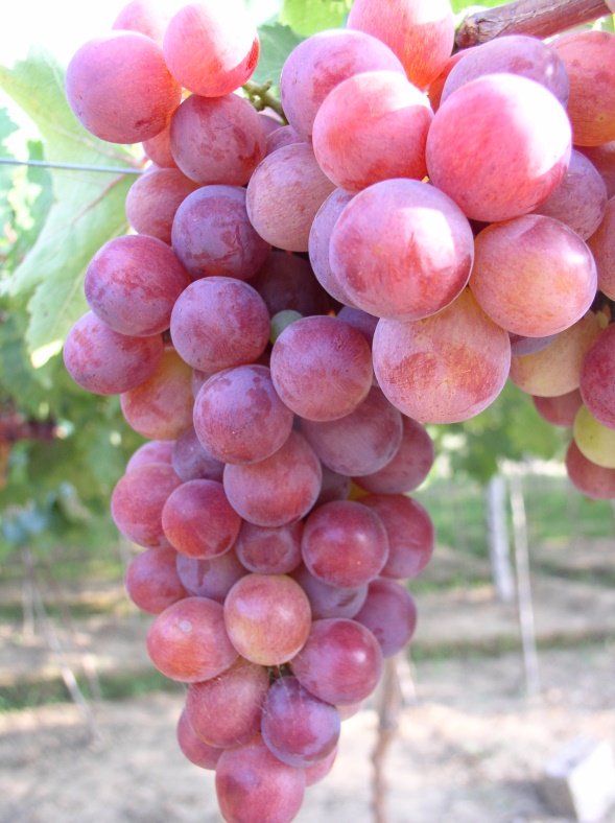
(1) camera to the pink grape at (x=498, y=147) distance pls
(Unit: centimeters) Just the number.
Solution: 18.0
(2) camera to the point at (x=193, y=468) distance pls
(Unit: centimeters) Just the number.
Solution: 24.1
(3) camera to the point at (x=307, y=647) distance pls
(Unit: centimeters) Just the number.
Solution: 23.8
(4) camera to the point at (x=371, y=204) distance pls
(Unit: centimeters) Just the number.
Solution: 18.0
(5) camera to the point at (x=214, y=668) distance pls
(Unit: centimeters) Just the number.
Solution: 23.4
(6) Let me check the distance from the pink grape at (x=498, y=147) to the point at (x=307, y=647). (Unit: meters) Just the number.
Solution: 0.121
